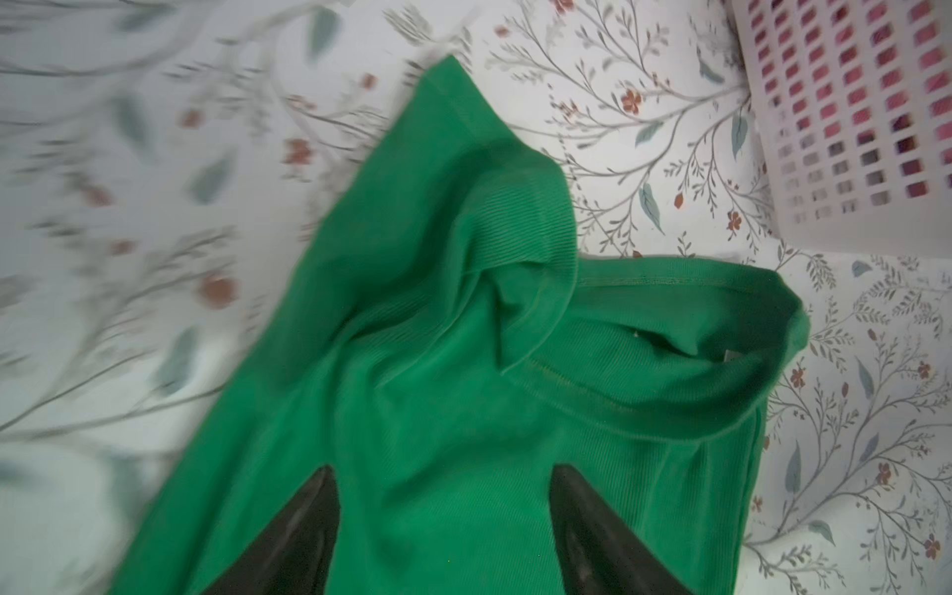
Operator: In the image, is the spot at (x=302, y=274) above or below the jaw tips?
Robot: In the image, the spot at (x=302, y=274) is above the jaw tips.
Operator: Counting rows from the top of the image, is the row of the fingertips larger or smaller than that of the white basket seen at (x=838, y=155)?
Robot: The row number is larger for the fingertips.
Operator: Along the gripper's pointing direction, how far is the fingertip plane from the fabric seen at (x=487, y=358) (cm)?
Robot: Around 8.1 cm forward.
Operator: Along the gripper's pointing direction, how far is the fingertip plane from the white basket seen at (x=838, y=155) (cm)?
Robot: Around 13.7 cm forward.
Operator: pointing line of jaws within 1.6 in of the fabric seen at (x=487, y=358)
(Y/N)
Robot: Y
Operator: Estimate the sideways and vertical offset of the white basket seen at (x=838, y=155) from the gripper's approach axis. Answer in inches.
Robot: Shift 8.8 in right and 2.7 in up.
